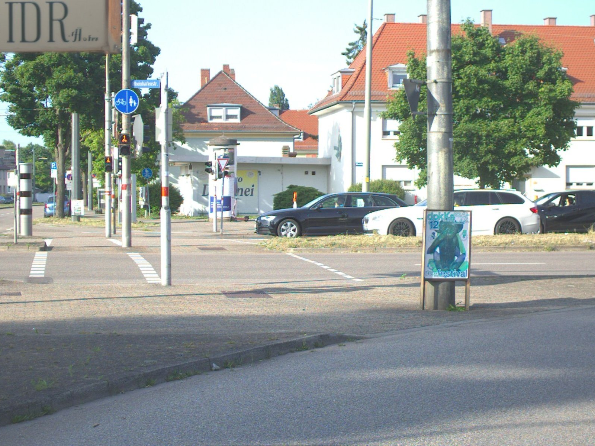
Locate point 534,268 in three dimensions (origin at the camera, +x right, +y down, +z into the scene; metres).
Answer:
(4.58, 0.88, 24.64)

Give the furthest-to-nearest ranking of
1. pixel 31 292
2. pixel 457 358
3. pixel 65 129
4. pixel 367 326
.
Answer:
pixel 65 129 > pixel 31 292 > pixel 367 326 > pixel 457 358

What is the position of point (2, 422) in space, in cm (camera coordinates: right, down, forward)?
(-185, 124, 797)

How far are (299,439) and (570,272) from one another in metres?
16.6

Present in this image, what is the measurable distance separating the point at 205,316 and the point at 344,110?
2377 inches

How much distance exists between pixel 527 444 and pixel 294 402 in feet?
6.59

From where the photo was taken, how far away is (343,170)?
75.4 meters

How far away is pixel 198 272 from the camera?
76.3ft

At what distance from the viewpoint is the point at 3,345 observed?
37.0 feet

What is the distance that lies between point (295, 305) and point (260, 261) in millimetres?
9588

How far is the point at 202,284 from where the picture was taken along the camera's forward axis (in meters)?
20.9

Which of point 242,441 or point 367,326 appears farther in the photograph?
point 367,326

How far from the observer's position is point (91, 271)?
23059 mm

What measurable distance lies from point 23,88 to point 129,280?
46525 mm

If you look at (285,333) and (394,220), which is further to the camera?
(394,220)

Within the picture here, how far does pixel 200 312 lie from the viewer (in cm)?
1559

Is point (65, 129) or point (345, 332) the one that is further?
point (65, 129)

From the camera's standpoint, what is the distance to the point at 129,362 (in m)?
10.2

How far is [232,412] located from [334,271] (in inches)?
593

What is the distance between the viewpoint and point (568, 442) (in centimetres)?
800

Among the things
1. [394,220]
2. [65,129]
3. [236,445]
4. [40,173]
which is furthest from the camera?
[65,129]

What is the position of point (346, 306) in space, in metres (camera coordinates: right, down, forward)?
(0.64, 1.07, 16.55)

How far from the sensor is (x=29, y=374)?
31.3 ft
